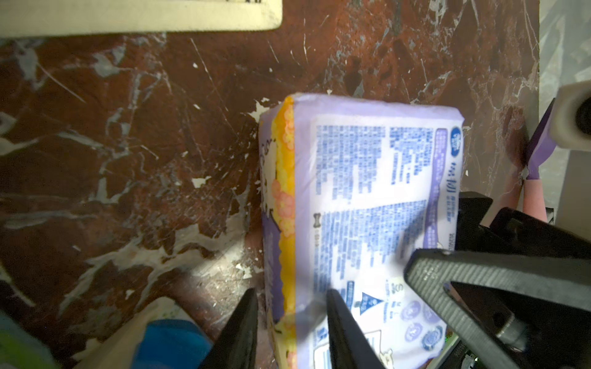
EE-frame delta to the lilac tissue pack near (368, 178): 3.1 cm to the right / 5.0 cm up / 1.6 cm forward
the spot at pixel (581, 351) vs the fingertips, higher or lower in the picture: lower
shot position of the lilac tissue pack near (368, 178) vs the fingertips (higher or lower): higher
